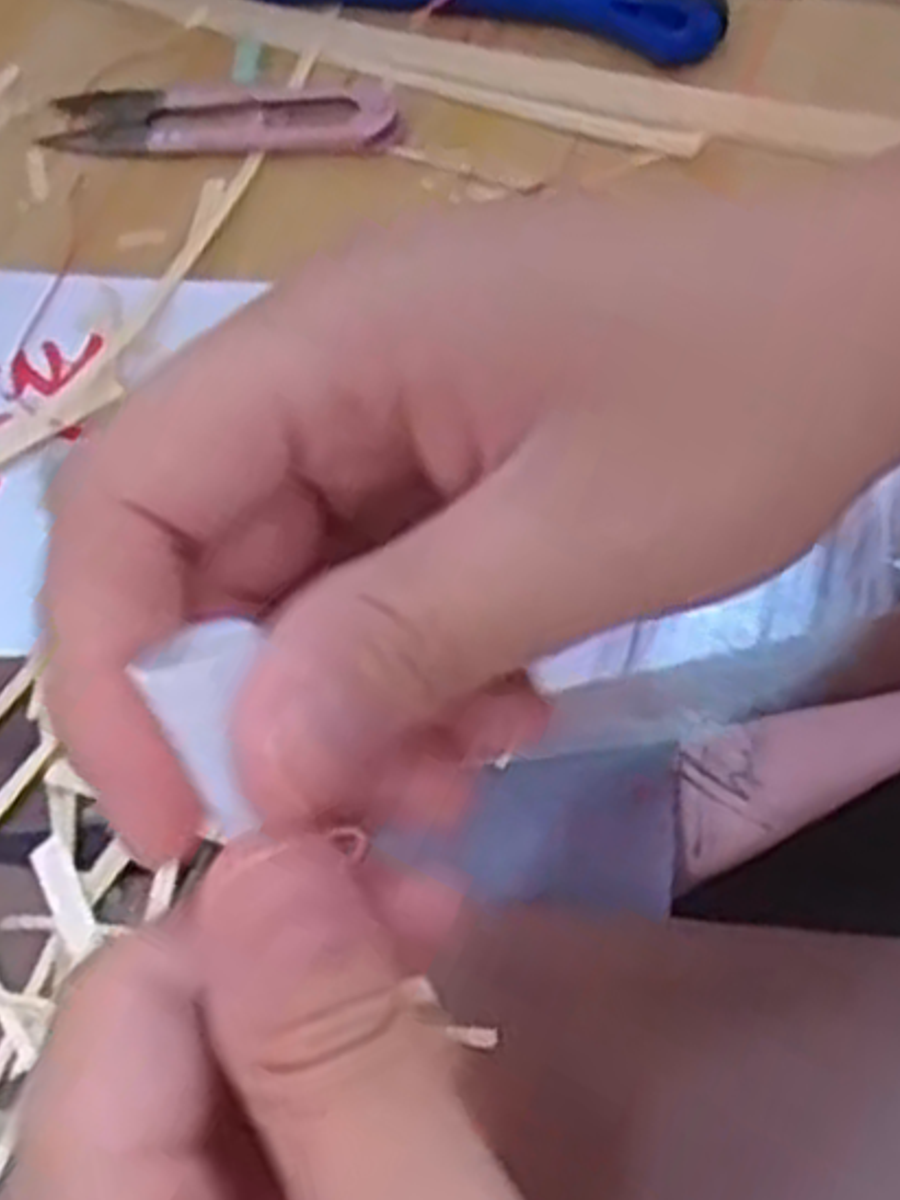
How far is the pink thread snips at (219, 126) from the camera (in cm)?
40.9
